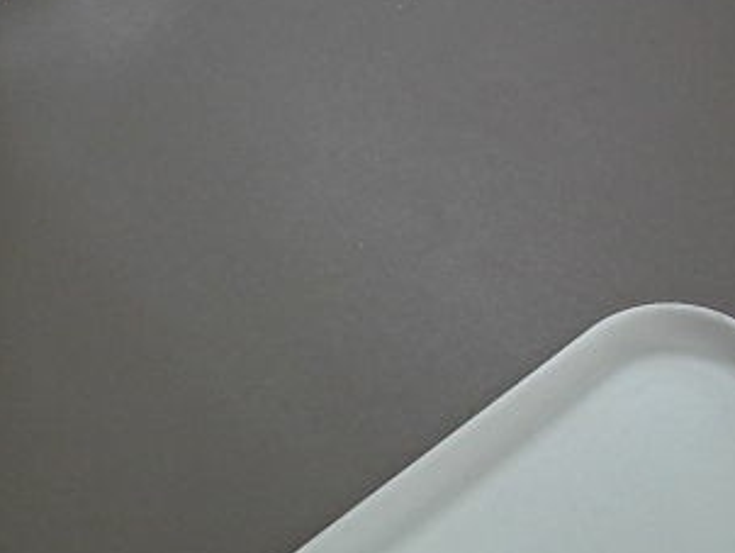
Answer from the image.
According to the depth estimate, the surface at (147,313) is 36.3 cm from the camera.
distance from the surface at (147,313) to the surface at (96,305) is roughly 1.7 cm
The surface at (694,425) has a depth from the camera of 30.7 cm.
